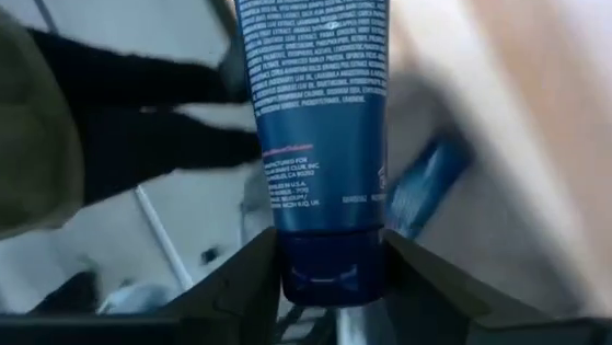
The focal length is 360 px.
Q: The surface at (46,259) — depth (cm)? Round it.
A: 228cm or so.
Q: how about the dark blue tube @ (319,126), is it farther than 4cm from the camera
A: yes
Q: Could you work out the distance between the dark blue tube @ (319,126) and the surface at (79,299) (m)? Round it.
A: It's about 2.42m.
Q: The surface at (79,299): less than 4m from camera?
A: yes
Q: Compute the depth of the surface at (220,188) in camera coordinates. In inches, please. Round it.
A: 58in.
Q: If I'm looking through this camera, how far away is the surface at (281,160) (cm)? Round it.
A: 9cm, roughly.
